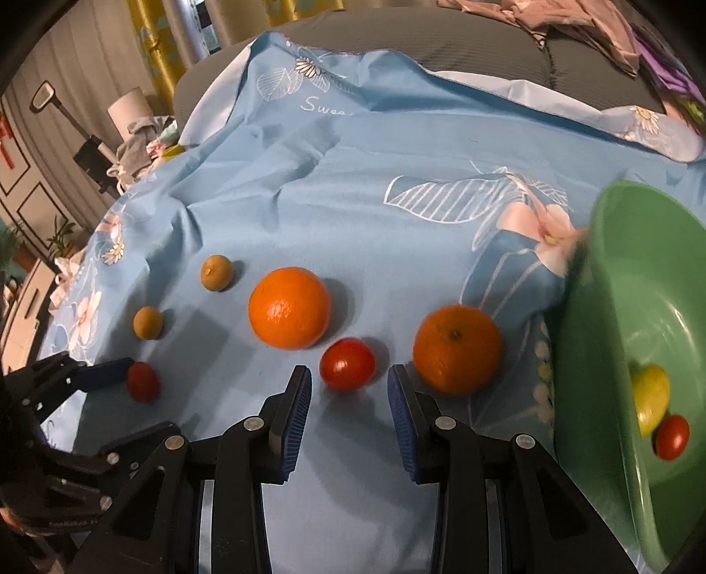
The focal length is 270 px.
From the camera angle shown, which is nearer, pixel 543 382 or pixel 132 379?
pixel 543 382

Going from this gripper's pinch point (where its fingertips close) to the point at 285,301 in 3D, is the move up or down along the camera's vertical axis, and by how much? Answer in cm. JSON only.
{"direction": "up", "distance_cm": 3.7}

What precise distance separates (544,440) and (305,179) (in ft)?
0.727

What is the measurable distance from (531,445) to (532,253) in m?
0.097

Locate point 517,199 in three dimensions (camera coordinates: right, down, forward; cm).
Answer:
(10.6, -6.6, 14.2)

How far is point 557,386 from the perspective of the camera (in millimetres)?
84

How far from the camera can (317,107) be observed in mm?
361

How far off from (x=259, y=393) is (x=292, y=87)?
459 mm

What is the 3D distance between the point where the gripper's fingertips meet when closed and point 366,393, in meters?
0.011

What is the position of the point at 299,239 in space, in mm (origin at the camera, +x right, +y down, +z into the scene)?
(-39, -48, 197)

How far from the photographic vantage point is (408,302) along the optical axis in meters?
0.155

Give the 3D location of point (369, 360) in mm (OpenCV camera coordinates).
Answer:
(9, 27, 123)

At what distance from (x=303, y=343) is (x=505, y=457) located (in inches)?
4.20

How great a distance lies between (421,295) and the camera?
0.511ft

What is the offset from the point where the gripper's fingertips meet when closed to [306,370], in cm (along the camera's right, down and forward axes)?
(-2.0, -0.7, -1.5)

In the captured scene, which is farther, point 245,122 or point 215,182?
point 245,122

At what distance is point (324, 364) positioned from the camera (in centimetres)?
12.7

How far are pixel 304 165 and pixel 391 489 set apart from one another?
0.258 metres

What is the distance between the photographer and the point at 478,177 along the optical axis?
161 mm

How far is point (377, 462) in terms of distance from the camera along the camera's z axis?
0.111 metres

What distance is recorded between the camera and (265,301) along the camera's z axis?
0.131 meters

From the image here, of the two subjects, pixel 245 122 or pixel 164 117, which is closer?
pixel 245 122

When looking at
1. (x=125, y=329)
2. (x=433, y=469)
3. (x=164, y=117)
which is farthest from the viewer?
(x=164, y=117)

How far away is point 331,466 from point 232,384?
7.6 cm

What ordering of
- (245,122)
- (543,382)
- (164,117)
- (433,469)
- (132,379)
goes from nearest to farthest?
1. (433,469)
2. (543,382)
3. (132,379)
4. (245,122)
5. (164,117)

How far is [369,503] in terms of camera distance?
0.328 ft

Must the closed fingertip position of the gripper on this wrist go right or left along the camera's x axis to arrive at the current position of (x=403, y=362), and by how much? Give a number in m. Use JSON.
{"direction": "right", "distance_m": 0.026}
